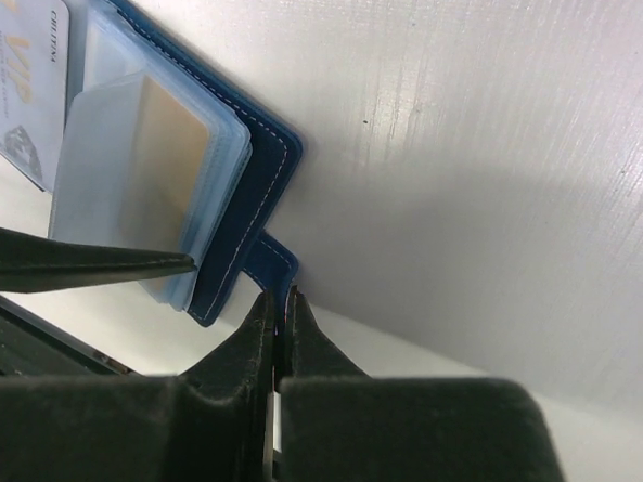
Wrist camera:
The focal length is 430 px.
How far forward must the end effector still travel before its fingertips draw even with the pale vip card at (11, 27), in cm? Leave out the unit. 7.3
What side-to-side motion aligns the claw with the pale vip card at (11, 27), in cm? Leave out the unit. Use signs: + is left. +9.5
